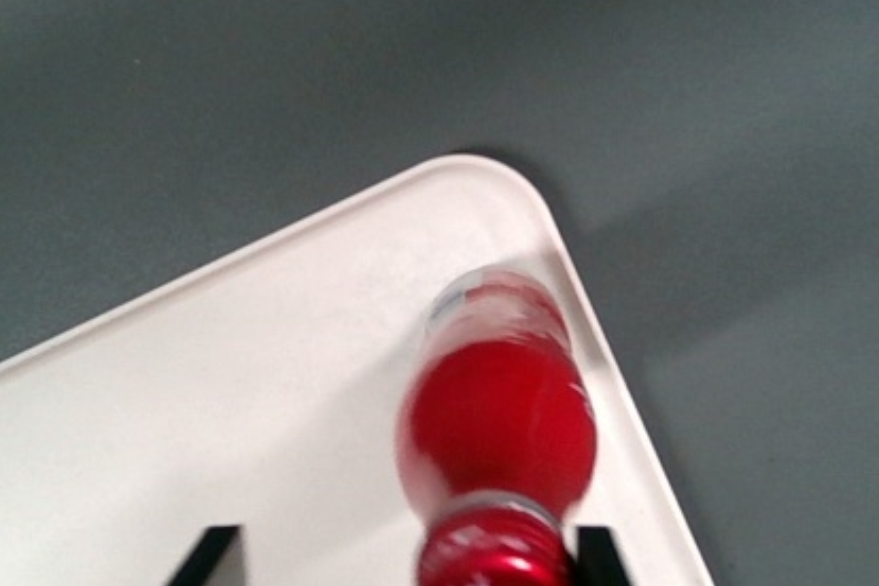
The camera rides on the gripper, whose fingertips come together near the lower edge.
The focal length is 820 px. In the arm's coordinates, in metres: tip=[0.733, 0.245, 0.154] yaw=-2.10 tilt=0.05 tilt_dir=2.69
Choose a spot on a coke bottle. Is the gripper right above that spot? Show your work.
Coke bottle: pixel (497, 459)
Where the gripper would land: (405, 499)
Offset right in the picture ≈ 0.020 m
Offset up in the picture ≈ 0.013 m
Picture right, in the arm's axes = (cos(yaw), sin(yaw)) = (cos(-2.10), sin(-2.10)) = (-0.505, -0.863)
Picture up, in the arm's axes = (-sin(yaw), cos(yaw)) = (0.863, -0.505)
Move = offset right × picture right + offset up × picture up = 0.020 × (-0.505, -0.863) + 0.013 × (0.863, -0.505) = (0.001, -0.024) m
Target = tip + move = (0.733, 0.245) + (0.001, -0.024) = (0.734, 0.221) m
Distance to move = √(0.001² + (-0.024)²) = 0.024 m
Lined up (within 0.02 m)? 0.024 ≥ 0.02, so no
